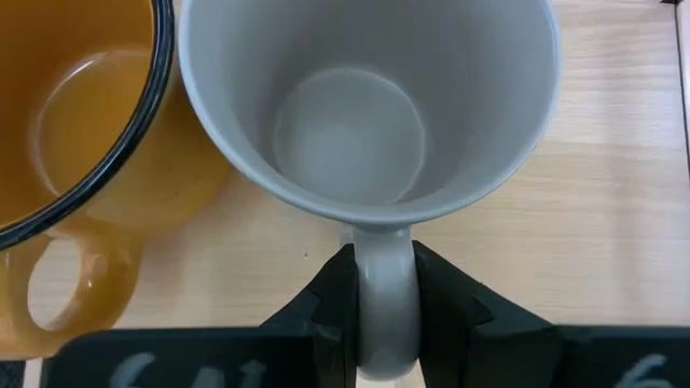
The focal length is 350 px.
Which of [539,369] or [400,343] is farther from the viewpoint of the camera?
[400,343]

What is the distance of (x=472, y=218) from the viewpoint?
179 millimetres

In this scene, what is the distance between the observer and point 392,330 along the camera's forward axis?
0.083 meters

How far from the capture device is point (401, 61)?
15.0cm

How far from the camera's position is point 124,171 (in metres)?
0.085

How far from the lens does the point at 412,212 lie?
81 millimetres

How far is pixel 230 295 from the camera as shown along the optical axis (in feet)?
0.554

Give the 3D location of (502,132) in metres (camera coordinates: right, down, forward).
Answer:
(0.048, -0.020, 0.109)

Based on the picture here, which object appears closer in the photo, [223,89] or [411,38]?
[223,89]

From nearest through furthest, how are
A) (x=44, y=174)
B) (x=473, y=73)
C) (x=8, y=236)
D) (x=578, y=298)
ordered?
(x=8, y=236) < (x=473, y=73) < (x=44, y=174) < (x=578, y=298)

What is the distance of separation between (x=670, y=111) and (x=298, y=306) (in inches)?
9.30

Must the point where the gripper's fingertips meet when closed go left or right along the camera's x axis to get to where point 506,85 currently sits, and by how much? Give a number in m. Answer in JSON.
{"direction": "right", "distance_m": 0.042}

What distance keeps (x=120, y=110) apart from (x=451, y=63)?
15.4 cm

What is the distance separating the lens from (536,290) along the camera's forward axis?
178mm

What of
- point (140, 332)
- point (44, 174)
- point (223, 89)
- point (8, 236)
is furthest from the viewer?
point (44, 174)

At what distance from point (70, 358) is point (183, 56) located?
6.7cm

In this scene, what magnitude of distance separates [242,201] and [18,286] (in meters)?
0.090

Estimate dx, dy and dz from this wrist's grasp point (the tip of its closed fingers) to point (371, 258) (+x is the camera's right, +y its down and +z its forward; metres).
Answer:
(-0.004, -0.004, -0.022)

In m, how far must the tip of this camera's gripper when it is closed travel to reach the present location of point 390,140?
0.067

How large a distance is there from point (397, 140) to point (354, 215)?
0.290ft

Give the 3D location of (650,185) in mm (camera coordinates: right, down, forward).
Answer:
(164, -6, 187)

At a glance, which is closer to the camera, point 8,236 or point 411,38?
point 8,236

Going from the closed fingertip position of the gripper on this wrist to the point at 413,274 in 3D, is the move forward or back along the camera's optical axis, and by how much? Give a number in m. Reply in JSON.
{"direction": "back", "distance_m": 0.024}

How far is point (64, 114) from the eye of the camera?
0.163m

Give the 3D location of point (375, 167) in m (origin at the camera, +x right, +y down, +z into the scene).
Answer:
(0.012, -0.013, 0.156)

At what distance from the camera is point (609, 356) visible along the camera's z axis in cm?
3.5

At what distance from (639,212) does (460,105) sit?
130 millimetres
